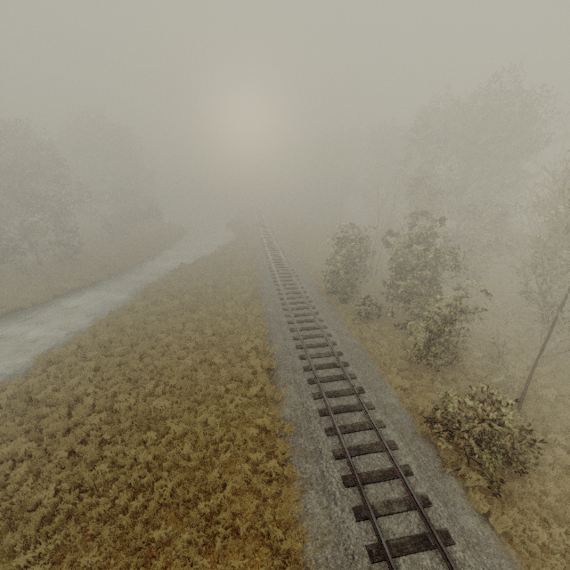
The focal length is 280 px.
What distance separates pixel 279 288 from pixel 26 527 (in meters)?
19.4

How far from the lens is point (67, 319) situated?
2208 cm

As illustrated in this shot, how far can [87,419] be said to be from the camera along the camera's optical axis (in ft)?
41.5

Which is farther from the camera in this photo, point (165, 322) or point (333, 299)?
point (333, 299)

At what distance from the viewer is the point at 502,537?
8.55m

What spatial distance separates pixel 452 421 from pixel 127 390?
1467 centimetres

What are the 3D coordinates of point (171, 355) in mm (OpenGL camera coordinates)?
(-6755, -4212, -16953)

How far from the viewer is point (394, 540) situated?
8070 mm

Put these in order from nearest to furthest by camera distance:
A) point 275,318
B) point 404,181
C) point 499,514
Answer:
point 499,514 < point 275,318 < point 404,181

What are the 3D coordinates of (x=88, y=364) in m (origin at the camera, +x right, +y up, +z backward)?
(-10.83, -4.39, -15.71)

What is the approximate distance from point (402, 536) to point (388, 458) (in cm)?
243

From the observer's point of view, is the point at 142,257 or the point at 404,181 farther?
the point at 142,257

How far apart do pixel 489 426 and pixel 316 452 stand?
6002 mm

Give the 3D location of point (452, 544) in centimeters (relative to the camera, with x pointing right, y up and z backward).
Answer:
(470, -727, -798)

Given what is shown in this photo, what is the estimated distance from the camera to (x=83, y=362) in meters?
16.2

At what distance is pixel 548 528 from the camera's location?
28.2ft

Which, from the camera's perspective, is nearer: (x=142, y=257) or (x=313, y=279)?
(x=313, y=279)

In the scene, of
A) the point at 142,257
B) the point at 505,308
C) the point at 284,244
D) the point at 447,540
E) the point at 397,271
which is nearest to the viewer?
the point at 447,540

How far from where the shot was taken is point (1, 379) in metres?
15.7

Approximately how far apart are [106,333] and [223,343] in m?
8.32
